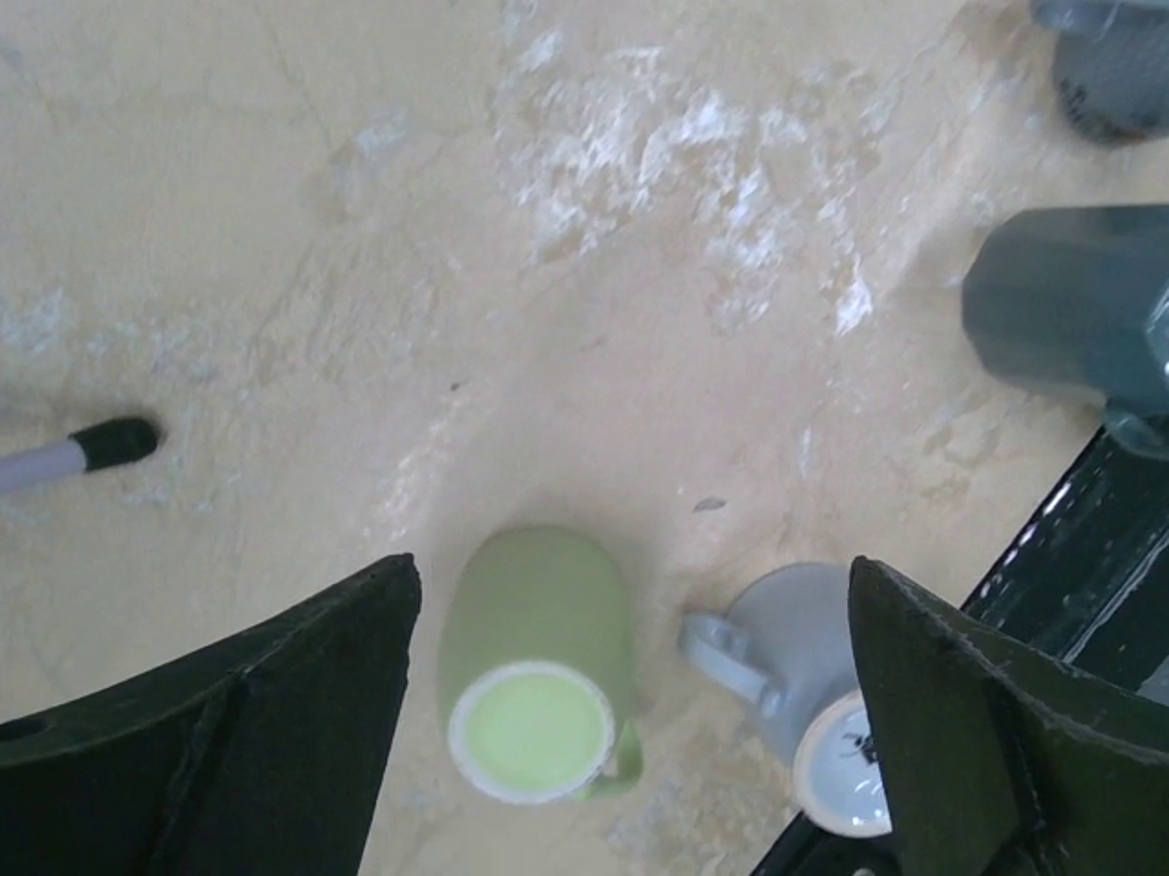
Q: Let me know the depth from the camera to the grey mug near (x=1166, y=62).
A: 28.6 cm
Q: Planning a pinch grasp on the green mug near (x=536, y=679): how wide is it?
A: 7.2 cm
